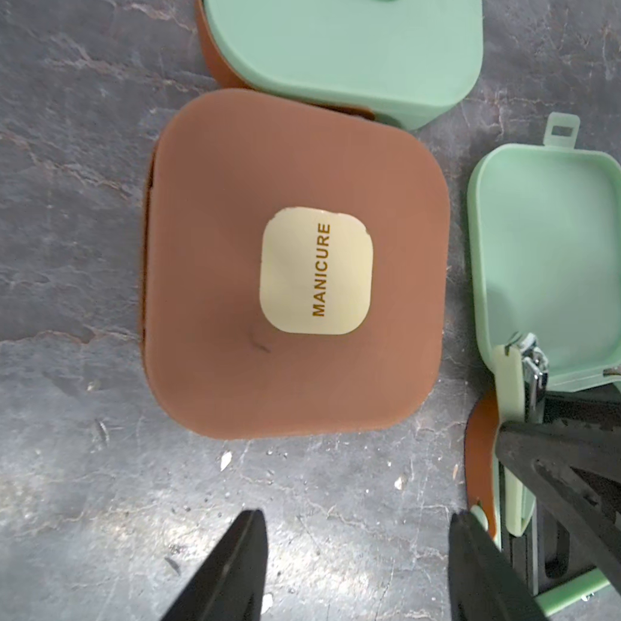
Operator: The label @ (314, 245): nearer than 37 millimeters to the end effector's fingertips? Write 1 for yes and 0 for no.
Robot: 0
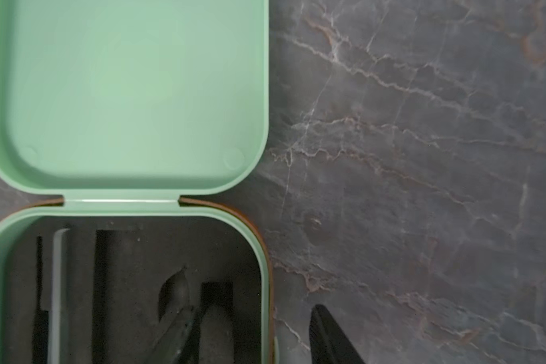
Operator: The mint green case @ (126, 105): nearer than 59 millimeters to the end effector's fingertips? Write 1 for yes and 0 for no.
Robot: 0
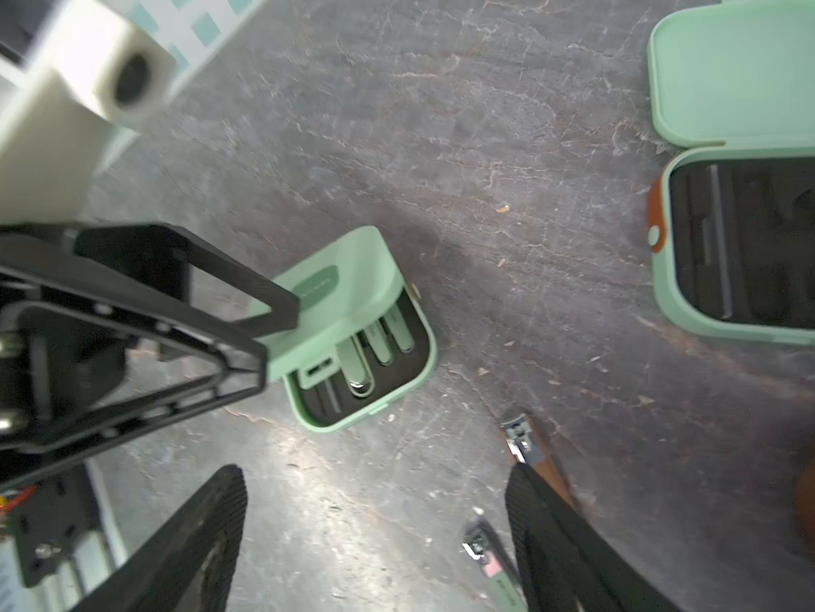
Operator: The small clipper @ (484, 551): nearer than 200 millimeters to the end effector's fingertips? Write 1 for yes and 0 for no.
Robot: 1
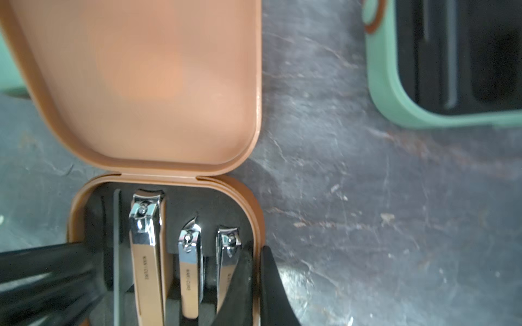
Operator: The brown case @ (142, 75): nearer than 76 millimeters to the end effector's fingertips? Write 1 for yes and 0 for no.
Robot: 0
